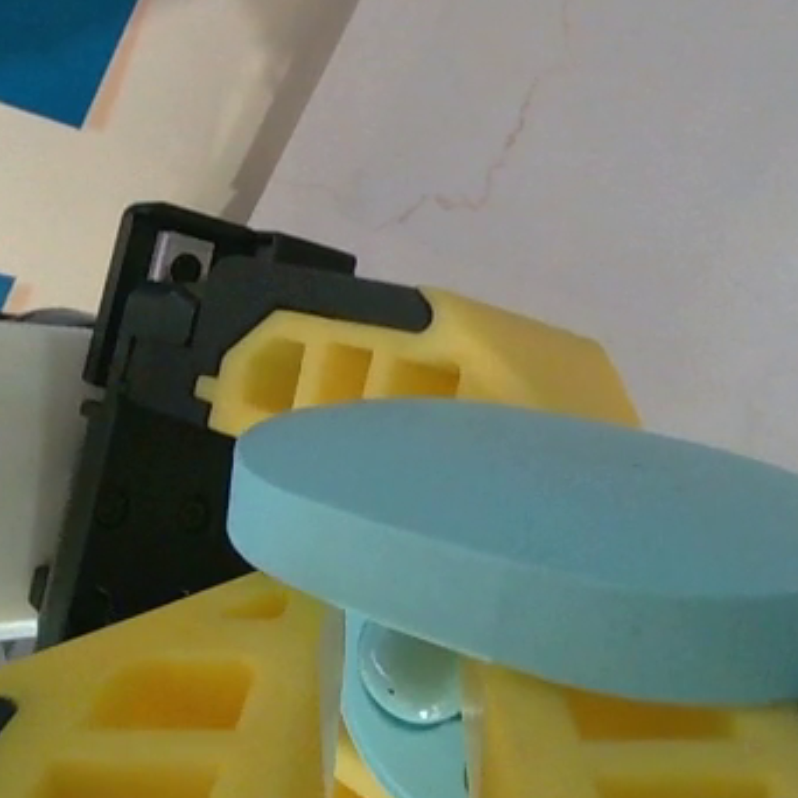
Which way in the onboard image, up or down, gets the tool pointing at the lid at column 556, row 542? up
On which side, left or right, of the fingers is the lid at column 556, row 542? right
